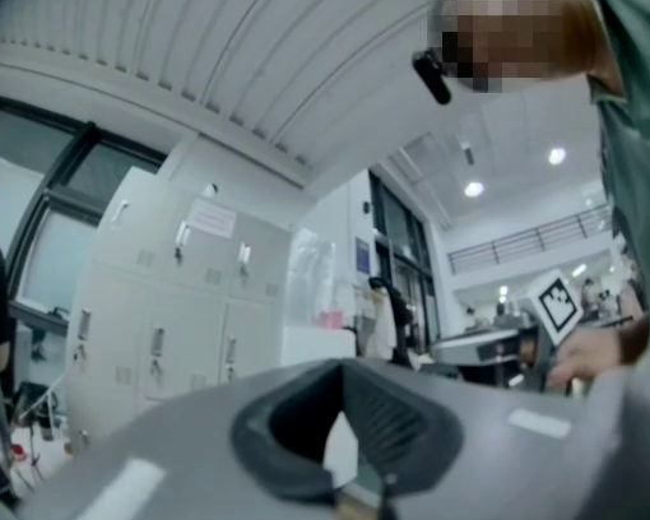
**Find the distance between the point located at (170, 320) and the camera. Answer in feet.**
2.0

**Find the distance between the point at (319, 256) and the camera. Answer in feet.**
4.5

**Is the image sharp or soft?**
Somewhat soft and blurry

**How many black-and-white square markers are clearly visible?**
One

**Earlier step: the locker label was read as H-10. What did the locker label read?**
The locker label was read as H-10.

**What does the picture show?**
A low, tilted view of an indoor workspace with pale metal lockers, a dark gripper in front, and a person in green whose face is pixelated at the right.

